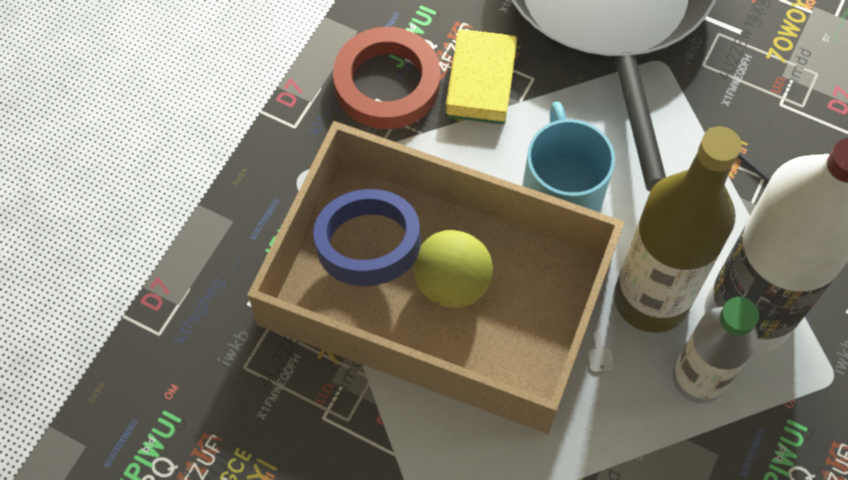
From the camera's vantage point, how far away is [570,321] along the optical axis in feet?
3.820

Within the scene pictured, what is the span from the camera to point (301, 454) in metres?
1.110

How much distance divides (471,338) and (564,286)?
0.108 meters

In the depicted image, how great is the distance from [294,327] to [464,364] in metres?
0.166

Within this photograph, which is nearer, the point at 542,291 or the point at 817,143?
the point at 542,291

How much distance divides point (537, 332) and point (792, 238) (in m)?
0.294

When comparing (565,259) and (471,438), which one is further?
(565,259)

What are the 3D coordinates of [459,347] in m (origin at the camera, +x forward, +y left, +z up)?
(1.152, -0.034, -0.104)

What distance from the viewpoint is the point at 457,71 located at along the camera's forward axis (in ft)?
4.141

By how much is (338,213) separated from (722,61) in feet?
1.529

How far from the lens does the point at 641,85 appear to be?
1.228 metres

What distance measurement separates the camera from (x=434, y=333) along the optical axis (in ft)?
3.801

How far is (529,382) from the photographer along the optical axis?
1.137 meters

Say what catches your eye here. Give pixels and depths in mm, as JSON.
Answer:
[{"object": "bottle", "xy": [679, 237], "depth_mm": 988}, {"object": "mug", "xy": [570, 161], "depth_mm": 1240}]

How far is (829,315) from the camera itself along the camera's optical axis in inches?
46.13

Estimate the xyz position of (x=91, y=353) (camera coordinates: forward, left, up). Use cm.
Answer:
(182.6, 50.9, -17.4)

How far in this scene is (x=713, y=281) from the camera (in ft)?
3.893
